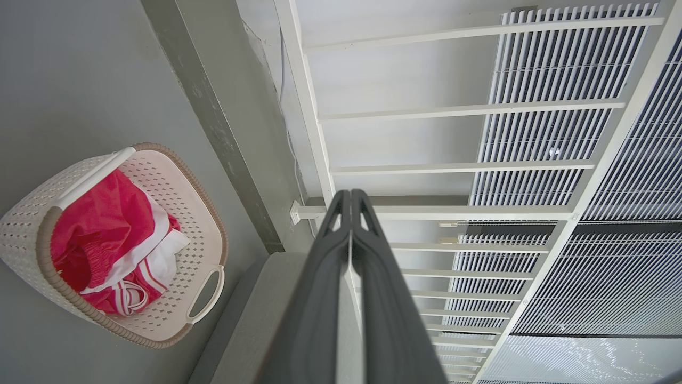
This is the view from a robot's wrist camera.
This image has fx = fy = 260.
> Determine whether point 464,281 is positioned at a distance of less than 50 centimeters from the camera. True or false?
False
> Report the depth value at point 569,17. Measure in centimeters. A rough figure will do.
60 centimeters
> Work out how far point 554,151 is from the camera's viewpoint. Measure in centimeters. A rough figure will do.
77 centimeters
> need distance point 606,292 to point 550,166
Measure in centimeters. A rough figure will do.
100 centimeters
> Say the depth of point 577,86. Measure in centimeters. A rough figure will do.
68 centimeters
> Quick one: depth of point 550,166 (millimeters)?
737 millimeters
